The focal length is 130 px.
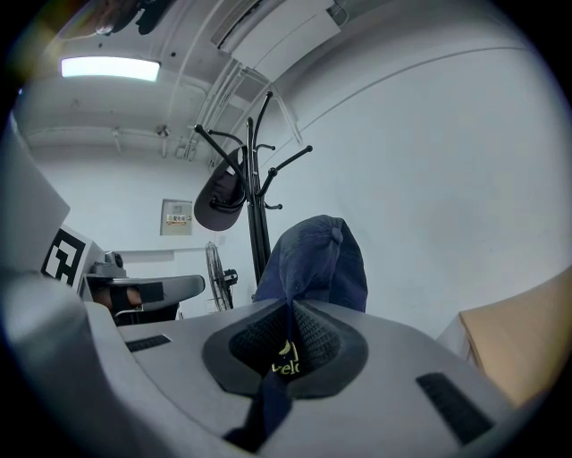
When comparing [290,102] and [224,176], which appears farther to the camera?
[290,102]

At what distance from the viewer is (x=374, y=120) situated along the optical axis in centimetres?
63.1

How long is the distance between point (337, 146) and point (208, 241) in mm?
2200

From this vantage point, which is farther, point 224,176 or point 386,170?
point 386,170

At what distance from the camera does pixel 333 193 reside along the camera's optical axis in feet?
2.708

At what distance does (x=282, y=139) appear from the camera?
120.8 cm

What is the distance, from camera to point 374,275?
0.618 m

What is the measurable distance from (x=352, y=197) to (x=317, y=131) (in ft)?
2.074

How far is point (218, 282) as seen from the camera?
1259 millimetres

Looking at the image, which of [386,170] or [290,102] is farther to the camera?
[290,102]

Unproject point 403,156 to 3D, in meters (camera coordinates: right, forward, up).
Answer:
(0.615, 0.539, 0.386)

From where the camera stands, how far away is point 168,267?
1564 millimetres

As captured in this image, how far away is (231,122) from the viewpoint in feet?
5.682

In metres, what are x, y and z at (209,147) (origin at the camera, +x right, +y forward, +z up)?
(-1.387, 1.979, 1.433)

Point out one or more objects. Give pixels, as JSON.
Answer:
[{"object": "navy fabric", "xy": [317, 264]}]

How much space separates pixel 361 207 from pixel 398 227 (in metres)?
0.223

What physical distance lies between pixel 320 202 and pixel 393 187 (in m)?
0.453

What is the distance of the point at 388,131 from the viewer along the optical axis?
0.584 meters
